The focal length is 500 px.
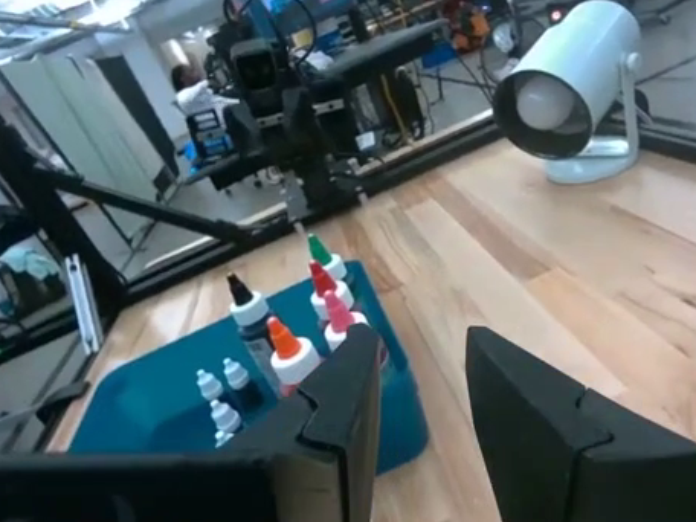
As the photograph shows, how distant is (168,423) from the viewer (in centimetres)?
45.9

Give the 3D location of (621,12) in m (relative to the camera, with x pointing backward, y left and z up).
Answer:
(-0.496, -0.285, 0.258)

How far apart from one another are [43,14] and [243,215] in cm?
429.8

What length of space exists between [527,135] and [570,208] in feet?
0.31

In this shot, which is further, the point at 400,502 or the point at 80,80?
the point at 80,80

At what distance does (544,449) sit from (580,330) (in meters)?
0.32

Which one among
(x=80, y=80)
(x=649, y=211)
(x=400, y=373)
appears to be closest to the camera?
(x=400, y=373)

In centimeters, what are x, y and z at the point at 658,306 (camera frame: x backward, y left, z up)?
(-34.0, -22.2, -3.2)

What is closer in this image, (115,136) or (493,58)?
(493,58)

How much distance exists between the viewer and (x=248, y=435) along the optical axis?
63 mm

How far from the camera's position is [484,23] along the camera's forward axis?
4.24 meters

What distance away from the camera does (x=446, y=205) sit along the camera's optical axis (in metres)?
0.63

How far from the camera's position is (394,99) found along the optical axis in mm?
1810

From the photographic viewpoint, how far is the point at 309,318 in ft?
1.49

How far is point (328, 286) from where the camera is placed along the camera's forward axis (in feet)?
1.09

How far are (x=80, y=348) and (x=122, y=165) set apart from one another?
171.50 inches

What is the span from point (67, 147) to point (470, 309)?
452.7cm

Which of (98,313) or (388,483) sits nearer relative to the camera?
(388,483)

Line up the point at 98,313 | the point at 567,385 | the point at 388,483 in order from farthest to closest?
the point at 98,313 > the point at 388,483 > the point at 567,385

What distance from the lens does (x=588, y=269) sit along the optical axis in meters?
0.41

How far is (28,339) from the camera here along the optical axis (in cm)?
78.2

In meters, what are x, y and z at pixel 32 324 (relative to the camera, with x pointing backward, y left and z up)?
(-0.822, 0.506, -0.102)

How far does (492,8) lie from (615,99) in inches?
177.09
